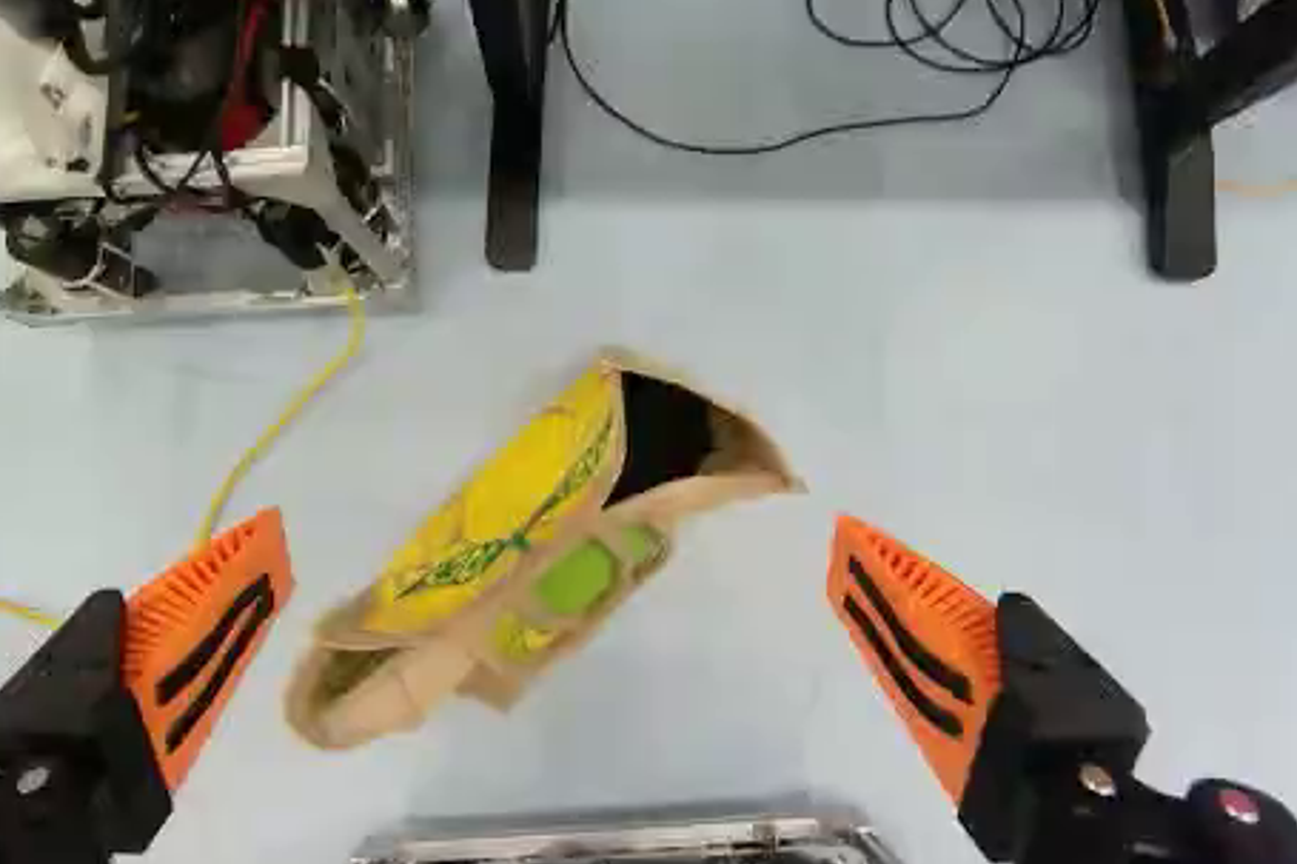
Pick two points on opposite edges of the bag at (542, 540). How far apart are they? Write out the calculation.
Physical size: about 44.5 cm
Edge pixels: (294, 728), (721, 405)
Apparent size = sqrt((721 - 294)^2 + (728 - 405)^2) = 535 px
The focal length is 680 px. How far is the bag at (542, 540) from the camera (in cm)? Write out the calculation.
Depth = focal length * physical size / apparent size = 680 * 44.5 / 535 = 56.6 cm
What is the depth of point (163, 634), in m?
0.13
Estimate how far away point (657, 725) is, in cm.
81.8
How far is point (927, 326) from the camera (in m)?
0.89
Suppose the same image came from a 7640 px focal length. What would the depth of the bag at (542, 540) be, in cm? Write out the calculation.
Depth = focal length * physical size / apparent size = 7640 * 44.5 / 535 = 635.5 cm
